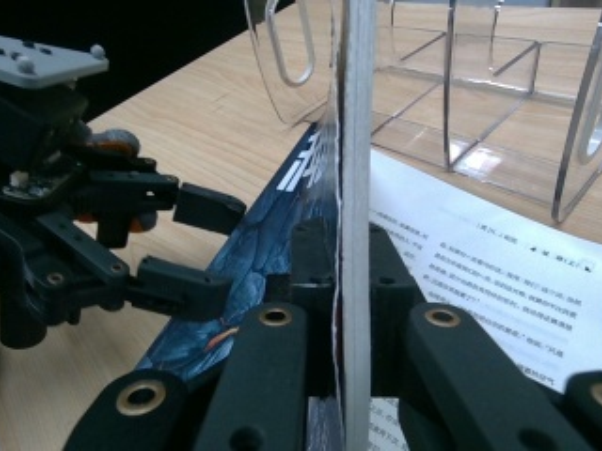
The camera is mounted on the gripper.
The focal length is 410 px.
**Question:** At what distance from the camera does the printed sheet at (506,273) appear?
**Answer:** Approximately 212 millimeters.

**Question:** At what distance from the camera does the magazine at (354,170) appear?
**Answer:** Approximately 64 millimeters.

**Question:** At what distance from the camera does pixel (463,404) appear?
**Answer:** Approximately 51 millimeters.

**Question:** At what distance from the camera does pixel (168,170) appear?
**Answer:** Approximately 389 millimeters.

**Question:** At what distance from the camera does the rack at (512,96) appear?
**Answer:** Approximately 336 millimeters.

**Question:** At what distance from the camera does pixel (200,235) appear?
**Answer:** Approximately 312 millimeters.

